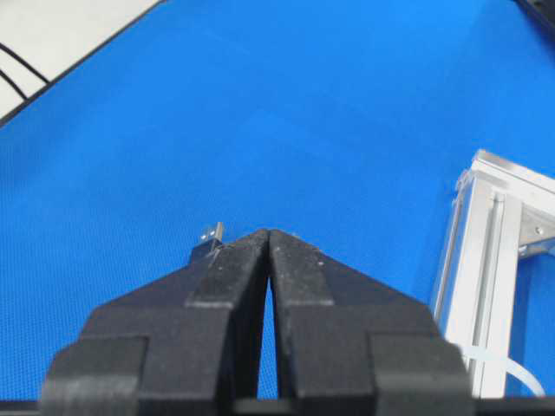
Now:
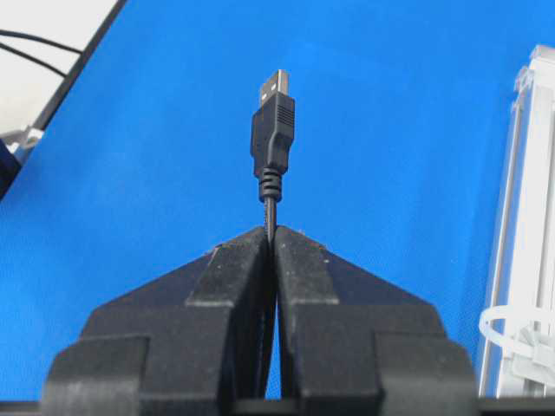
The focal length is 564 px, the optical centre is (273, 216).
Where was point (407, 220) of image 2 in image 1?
hidden
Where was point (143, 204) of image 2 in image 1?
[79, 220]
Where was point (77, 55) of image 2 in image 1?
[43, 84]
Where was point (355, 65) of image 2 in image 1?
[312, 141]
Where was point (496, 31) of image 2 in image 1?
[442, 141]
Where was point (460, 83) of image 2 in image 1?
[407, 175]
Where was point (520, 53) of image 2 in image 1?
[462, 162]
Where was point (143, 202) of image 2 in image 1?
[79, 218]
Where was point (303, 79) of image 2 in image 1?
[262, 143]
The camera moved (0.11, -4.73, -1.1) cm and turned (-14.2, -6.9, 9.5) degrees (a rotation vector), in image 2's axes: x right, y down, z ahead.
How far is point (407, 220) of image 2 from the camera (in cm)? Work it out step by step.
In image 1: hidden, so can't triangulate
Depth by eye ≈ 28.8 cm
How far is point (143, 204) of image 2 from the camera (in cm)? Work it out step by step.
In image 1: (79, 220)
Lens distortion: small
Without the rotation = (79, 220) rotated by (14.2, 6.9, -9.5) degrees = (141, 107)
Parallax in y = 107 - 204 = -97 px
Pixels from centre = 107 - 216 = -109 px
Depth = (focal length × move down - pixels from centre × move ahead) / parallax = (564 × (-4.73) - (-109) × (-1.1)) / (-97) = (-2667.72 - 119.9) / (-97) = -2787.62 / (-97) = 28.7 cm
